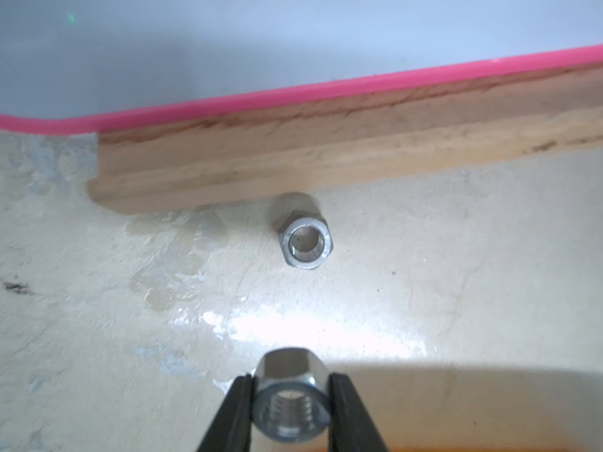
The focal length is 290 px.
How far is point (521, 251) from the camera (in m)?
0.151
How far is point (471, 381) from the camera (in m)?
0.167
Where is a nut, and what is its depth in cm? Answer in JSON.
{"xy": [296, 416], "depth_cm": 8.9}
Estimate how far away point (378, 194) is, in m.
0.141
